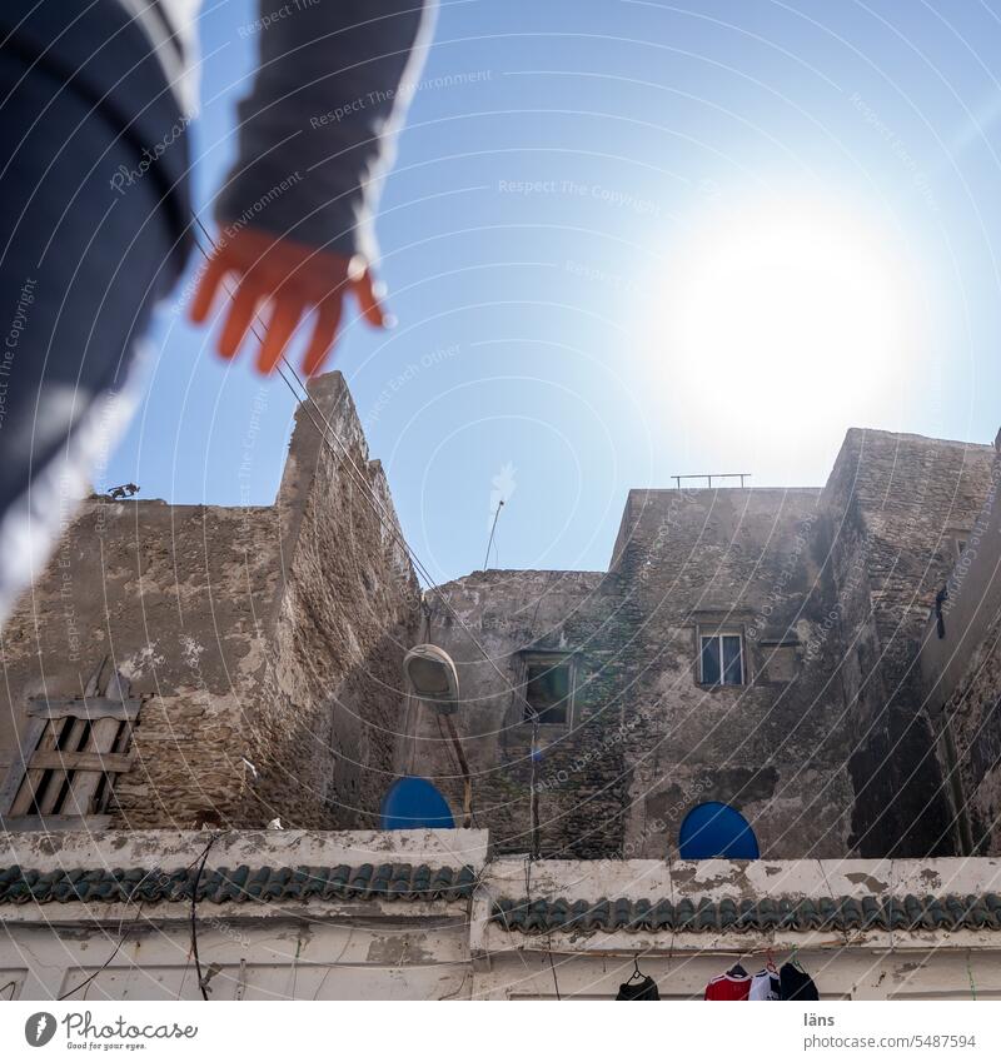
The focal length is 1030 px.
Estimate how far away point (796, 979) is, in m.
7.39
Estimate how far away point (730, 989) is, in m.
7.55
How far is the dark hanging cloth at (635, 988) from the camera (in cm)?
757.0
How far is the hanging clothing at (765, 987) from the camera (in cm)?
744.9
